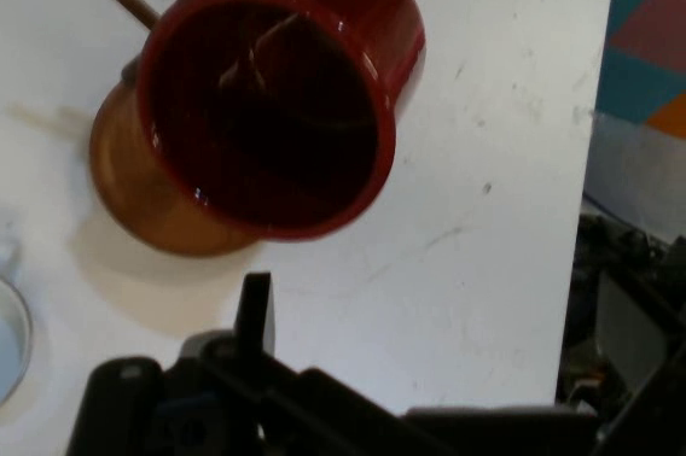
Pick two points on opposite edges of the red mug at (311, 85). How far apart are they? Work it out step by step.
Real size: about 8.7 cm
Edge pixels: (181, 0), (394, 140)
Size in pixels = sqrt((394 - 181)^2 + (140 - 0)^2) = 255 px
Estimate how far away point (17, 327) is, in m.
0.454
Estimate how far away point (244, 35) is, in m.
0.322
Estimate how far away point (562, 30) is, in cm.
59.4
